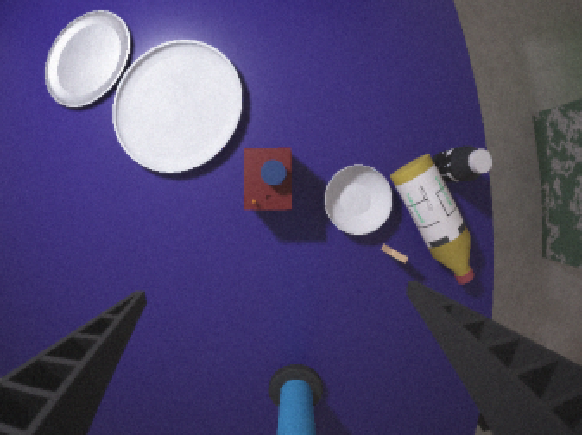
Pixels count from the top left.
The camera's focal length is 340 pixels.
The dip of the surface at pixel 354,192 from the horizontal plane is 2°.
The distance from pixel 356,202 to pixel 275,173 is 15.2 cm.
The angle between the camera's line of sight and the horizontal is 86°.
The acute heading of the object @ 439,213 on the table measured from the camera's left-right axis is 59°.
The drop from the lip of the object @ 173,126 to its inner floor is 1.6 cm.
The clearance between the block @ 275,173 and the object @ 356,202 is 4.6 cm.
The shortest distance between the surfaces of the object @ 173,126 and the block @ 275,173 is 3.6 cm.
